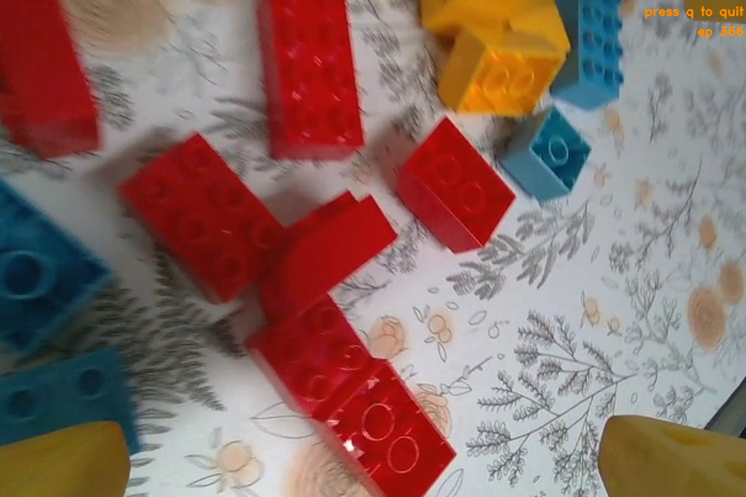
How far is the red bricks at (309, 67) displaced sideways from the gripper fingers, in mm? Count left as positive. +19
